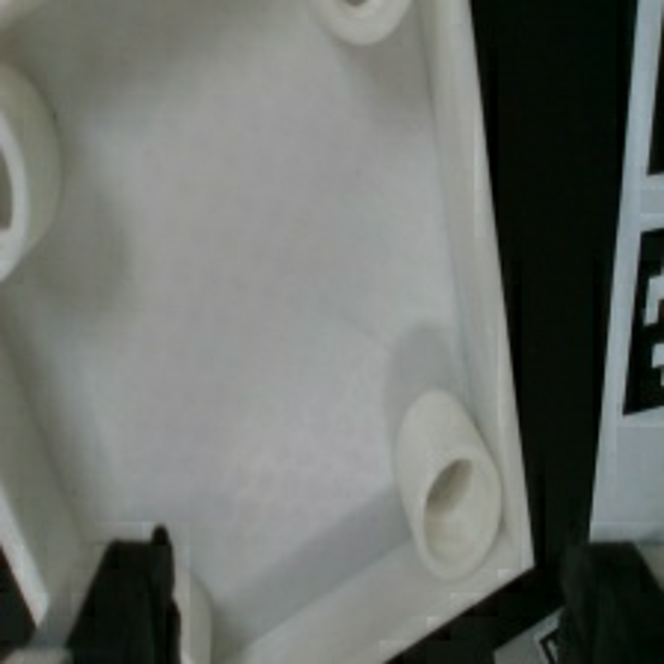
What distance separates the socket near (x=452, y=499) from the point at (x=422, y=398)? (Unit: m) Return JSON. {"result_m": 0.025}
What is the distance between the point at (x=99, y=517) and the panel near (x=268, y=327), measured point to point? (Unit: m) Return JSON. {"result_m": 0.076}
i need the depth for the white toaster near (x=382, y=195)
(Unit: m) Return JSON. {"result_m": null}
